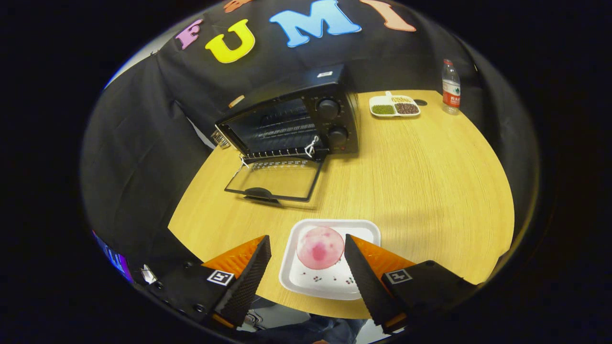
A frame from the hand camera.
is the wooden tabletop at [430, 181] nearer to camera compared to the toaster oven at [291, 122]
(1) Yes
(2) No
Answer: (1)
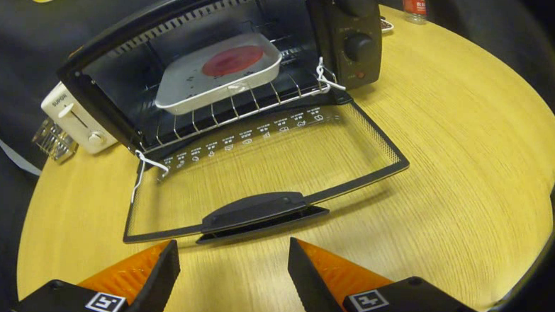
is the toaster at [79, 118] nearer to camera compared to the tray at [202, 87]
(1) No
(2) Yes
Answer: (1)
